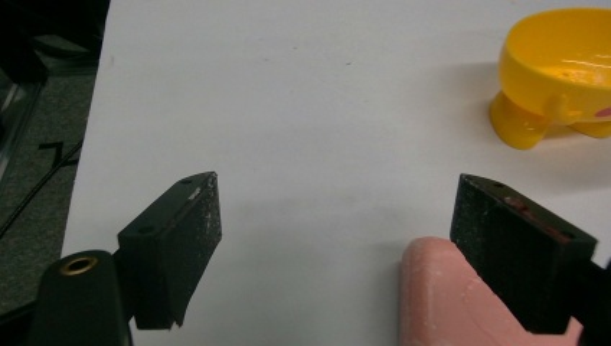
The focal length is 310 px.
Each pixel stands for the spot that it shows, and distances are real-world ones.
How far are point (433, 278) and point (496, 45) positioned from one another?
0.237 m

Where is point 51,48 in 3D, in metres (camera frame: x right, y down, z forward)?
(-0.906, -0.445, 1.104)

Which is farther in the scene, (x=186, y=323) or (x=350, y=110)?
(x=350, y=110)

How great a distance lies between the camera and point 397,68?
241mm

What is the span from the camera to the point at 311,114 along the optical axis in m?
0.209

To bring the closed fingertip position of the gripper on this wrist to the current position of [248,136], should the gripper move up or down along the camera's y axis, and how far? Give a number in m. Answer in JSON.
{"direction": "up", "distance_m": 0.031}

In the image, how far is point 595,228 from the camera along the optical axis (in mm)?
175

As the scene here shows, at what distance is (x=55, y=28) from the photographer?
103.6cm

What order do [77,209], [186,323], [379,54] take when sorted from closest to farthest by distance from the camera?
[186,323] < [77,209] < [379,54]

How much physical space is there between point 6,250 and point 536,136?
1234mm

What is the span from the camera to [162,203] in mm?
76

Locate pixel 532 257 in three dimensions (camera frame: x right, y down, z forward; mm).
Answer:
(50, 19, 68)

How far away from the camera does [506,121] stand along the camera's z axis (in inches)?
7.95

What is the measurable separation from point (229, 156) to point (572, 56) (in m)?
0.225

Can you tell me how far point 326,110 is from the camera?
0.212 metres

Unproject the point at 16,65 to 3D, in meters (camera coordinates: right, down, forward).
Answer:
(-1.013, -0.377, 1.089)

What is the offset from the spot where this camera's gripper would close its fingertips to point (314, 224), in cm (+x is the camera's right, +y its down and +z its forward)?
(-0.5, 2.0, 5.3)

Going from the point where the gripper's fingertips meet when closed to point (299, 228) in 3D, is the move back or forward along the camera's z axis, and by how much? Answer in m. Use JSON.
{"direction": "forward", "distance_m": 0.051}

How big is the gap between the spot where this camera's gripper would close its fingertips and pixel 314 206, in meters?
0.060

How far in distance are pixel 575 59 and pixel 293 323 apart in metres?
0.234

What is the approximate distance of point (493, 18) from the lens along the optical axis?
29.2 centimetres

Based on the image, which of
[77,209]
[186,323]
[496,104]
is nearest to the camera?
[186,323]

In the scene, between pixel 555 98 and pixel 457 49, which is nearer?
pixel 555 98

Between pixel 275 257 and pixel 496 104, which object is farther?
pixel 496 104

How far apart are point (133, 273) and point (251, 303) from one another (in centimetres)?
8.9

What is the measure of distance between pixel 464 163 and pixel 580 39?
0.106 m

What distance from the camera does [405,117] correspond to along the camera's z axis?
0.213 metres
